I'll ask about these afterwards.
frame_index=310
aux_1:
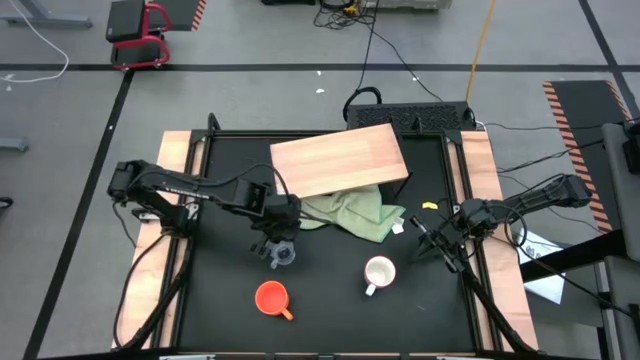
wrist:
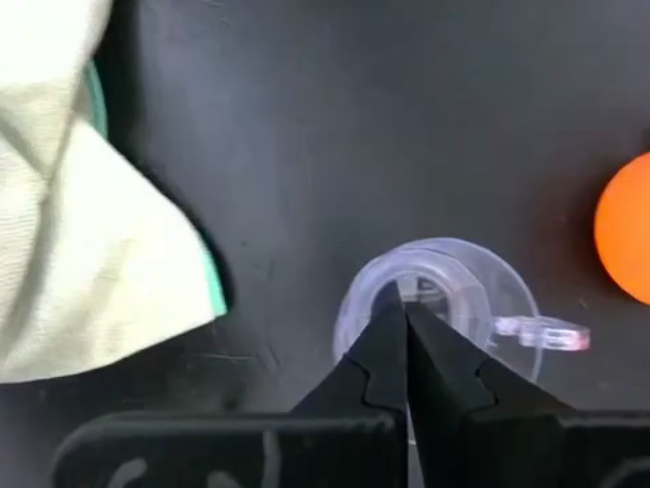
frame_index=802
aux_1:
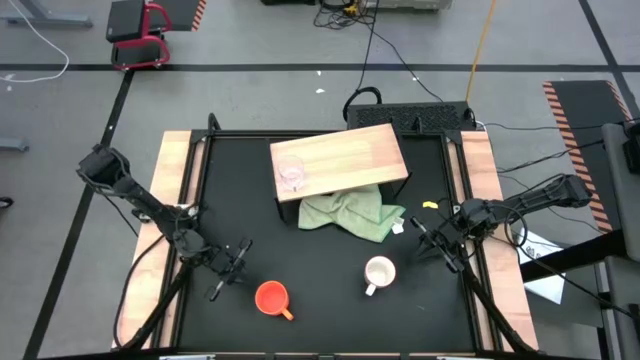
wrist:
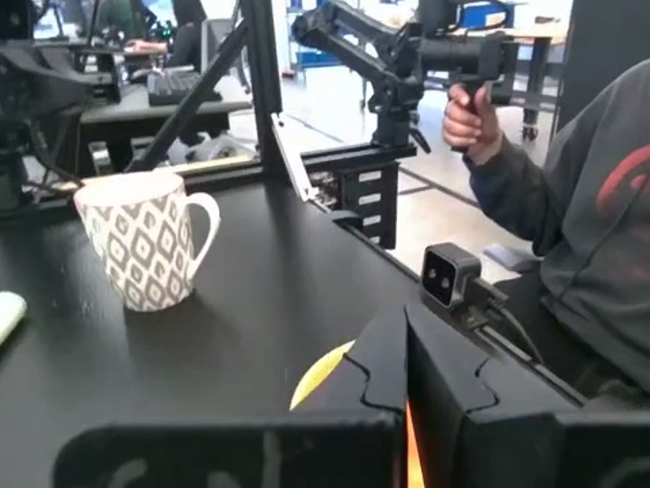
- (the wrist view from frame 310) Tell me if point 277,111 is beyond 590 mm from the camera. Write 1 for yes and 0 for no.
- 0
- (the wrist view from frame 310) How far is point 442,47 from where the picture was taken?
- 234 mm
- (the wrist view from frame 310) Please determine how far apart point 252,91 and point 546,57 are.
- 162 mm
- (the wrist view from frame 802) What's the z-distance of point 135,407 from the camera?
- 303 mm
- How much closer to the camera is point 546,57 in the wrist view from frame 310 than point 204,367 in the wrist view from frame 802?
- 103 mm
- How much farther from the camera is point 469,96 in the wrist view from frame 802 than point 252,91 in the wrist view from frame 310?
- 419 mm
